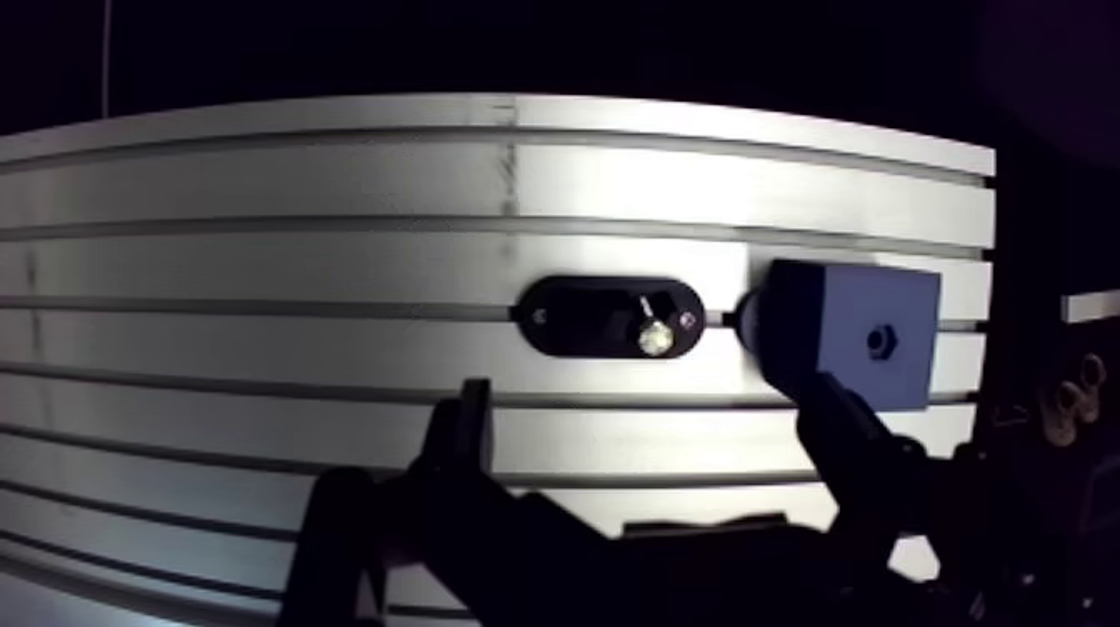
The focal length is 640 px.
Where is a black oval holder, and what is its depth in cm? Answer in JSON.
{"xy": [584, 314], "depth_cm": 34.8}
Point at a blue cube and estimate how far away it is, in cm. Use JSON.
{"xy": [849, 331], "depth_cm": 29.0}
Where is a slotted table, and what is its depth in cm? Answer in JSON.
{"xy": [250, 217], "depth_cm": 35.3}
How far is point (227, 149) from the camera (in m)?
0.347
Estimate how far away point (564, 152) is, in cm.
34.7
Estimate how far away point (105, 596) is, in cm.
37.9
